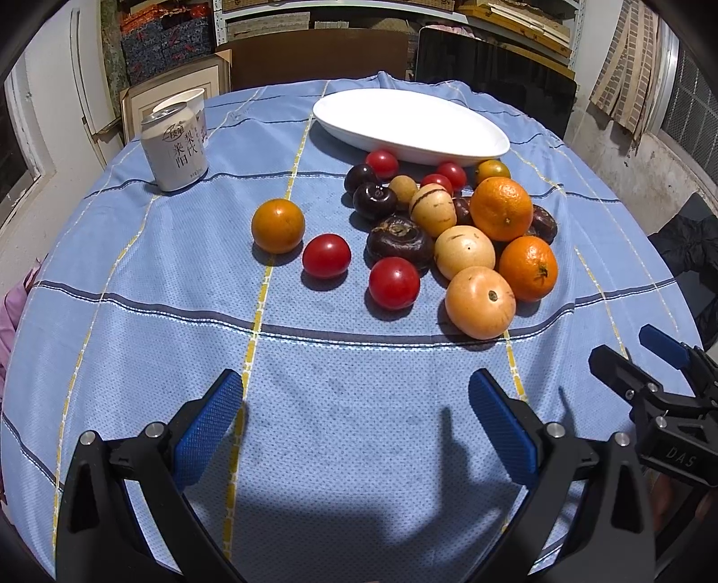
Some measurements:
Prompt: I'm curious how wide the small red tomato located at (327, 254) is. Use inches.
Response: 1.2 in

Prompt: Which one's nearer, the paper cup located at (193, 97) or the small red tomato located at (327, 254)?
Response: the small red tomato

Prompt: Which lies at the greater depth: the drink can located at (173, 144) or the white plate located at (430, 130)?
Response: the white plate

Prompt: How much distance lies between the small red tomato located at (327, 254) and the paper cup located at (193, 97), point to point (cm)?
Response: 28.4 cm

